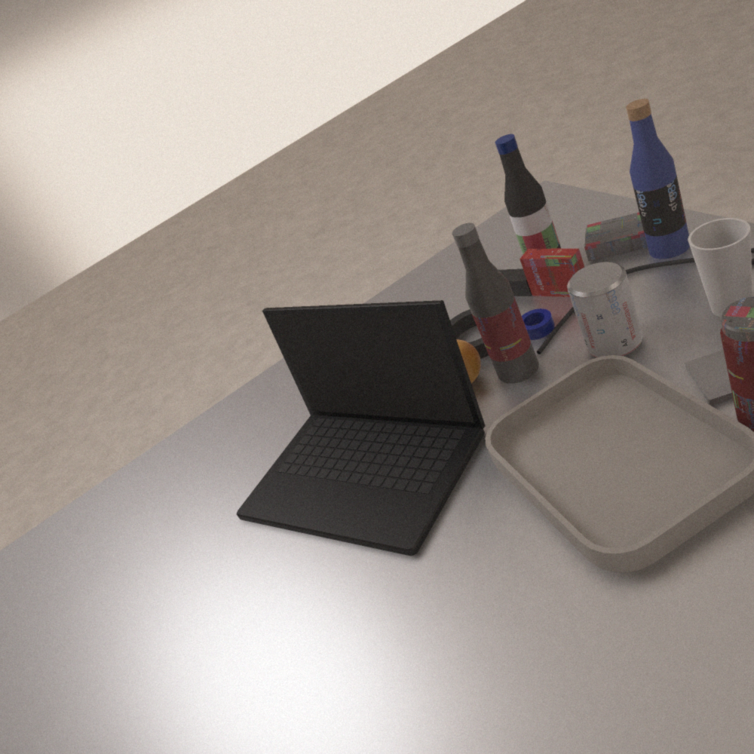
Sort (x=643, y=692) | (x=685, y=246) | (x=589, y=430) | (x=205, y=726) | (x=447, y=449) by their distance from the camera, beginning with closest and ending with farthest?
(x=643, y=692)
(x=205, y=726)
(x=589, y=430)
(x=447, y=449)
(x=685, y=246)

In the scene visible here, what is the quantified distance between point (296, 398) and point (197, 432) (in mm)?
189

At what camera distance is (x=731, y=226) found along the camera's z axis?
3.104 ft

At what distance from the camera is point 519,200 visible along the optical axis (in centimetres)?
114.9

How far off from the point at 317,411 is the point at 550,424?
1.224 ft

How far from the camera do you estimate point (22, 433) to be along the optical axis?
3359 mm

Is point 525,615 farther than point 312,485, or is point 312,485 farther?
point 312,485

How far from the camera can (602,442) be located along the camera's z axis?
88.9 centimetres

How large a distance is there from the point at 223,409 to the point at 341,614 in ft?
1.832

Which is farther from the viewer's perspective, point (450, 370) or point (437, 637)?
point (450, 370)

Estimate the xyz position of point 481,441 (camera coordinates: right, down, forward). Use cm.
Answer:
(13.5, 8.3, 98.1)

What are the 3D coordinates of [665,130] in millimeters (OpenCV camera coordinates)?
(1178, -1005, 3094)

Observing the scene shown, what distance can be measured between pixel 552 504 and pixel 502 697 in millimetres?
227

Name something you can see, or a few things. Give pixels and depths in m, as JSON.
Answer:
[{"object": "bottle", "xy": [525, 200], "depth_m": 1.146}]

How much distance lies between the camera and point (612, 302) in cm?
94.6

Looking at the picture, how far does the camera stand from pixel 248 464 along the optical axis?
115.6 centimetres

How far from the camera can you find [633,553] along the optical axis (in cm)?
72.8

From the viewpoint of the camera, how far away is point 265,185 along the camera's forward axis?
4.786 metres
